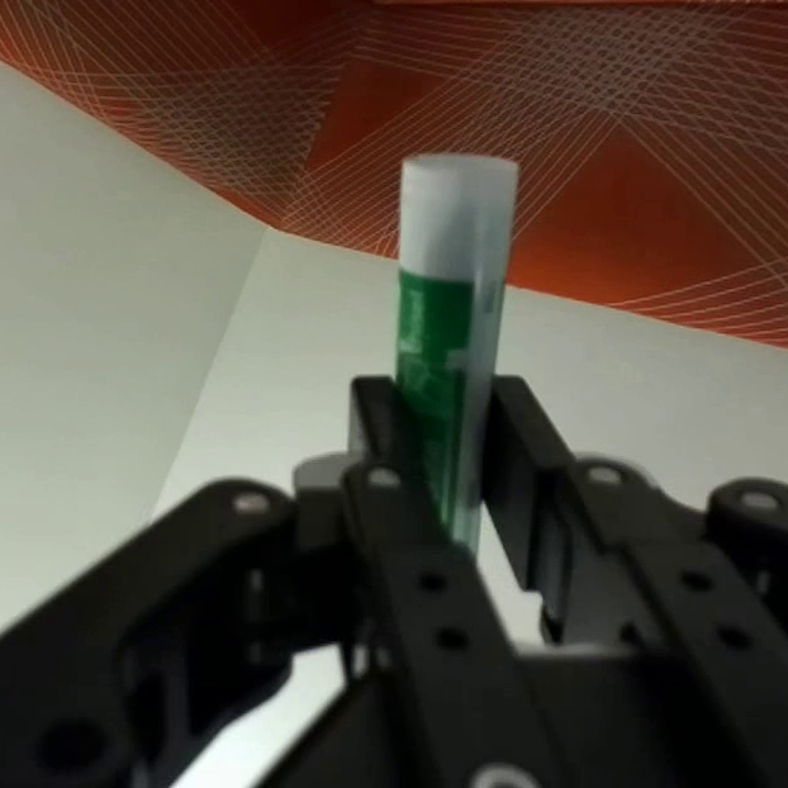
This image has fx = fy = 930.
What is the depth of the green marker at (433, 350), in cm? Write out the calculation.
Physical span ≈ 1.6 cm
Edges: (395, 347), (495, 356)
Span in pixels = √((495 - 395)² + (356 - 347)²) = 100 px
Distance = focal length · physical span / span in pixels = 930 · 1.6 / 100 = 14.9 cm
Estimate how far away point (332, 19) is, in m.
1.296
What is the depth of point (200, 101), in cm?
120.9
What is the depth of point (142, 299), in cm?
148.3
